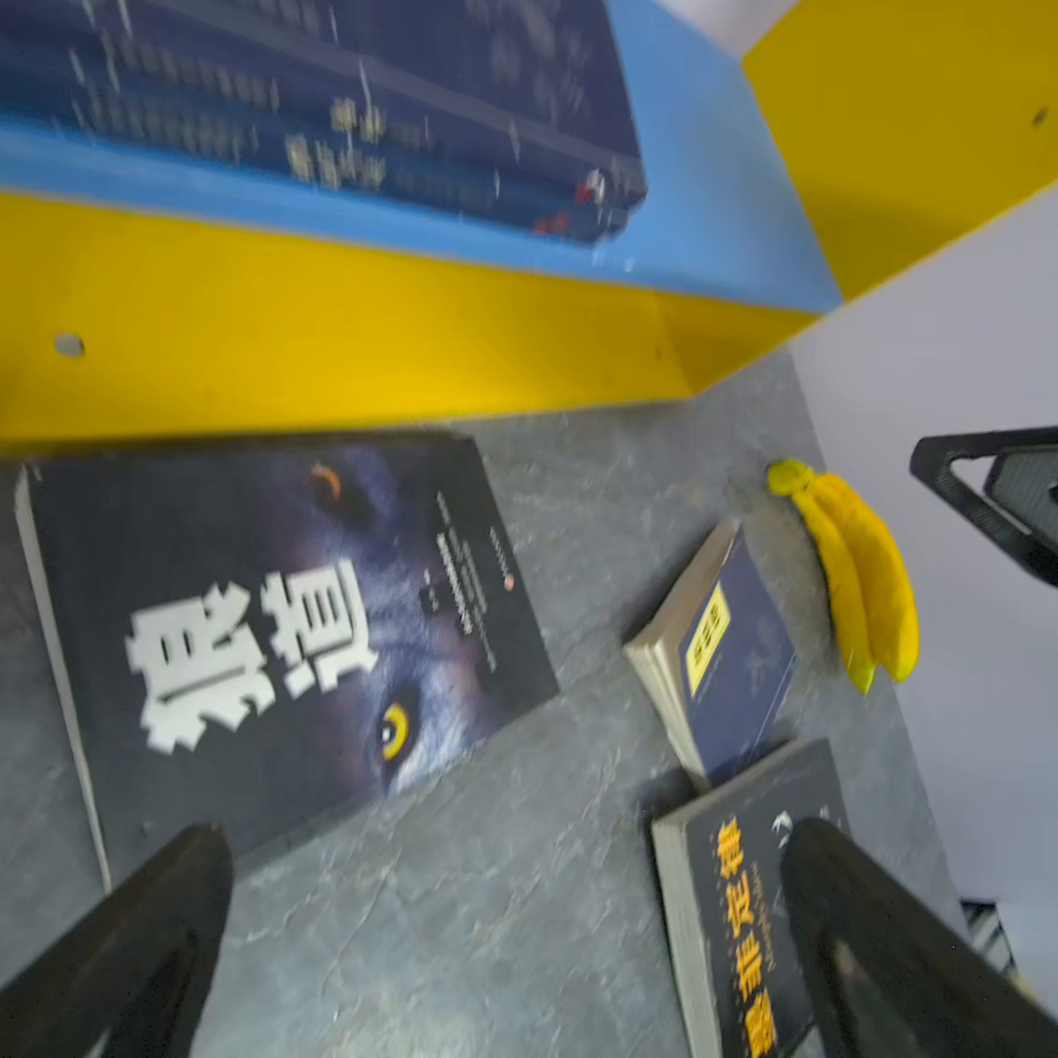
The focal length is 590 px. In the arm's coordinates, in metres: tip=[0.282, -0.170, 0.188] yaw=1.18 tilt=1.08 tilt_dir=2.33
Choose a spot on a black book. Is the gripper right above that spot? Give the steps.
Black book: pixel (294, 637)
Spot straight below the gripper: (194, 853)
Gap right in the image ~ 0.016 m
Gap up in the image ~ 0.074 m
Image right, in the arm's axes = (cos(yaw), sin(yaw)) = (cos(1.18), sin(1.18)) = (0.381, 0.925)
Image up, in the arm's axes = (-sin(yaw), cos(yaw)) = (-0.925, 0.381)
Move = gap right * image right + gap up * image up = 0.016 * (0.381, 0.925) + 0.074 * (-0.925, 0.381) = (-0.062, 0.043) m
New position = tip + move = (0.282, -0.170) + (-0.062, 0.043) = (0.220, -0.127) m
Distance to move = sqrt((-0.062)**2 + 0.043**2) = 0.075 m
Lined up (within 0.02 m)? 0.075 >= 0.02, so no
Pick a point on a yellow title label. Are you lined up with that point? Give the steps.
Yellow title label: pixel (717, 619)
Spot straight below the gripper: (194, 853)
Gap right in the image ~ 0.322 m
Gap up in the image ~ 0.139 m
Image right, in the arm's axes = (cos(yaw), sin(yaw)) = (cos(1.18), sin(1.18)) = (0.381, 0.925)
Image up, in the arm's axes = (-sin(yaw), cos(yaw)) = (-0.925, 0.381)
Move = gap right * image right + gap up * image up = 0.322 * (0.381, 0.925) + 0.139 * (-0.925, 0.381) = (-0.006, 0.351) m
New position = tip + move = (0.282, -0.170) + (-0.006, 0.351) = (0.276, 0.181) m
Distance to move = sqrt((-0.006)**2 + 0.351**2) = 0.351 m
Lined up (within 0.02 m)? 0.351 >= 0.02, so no
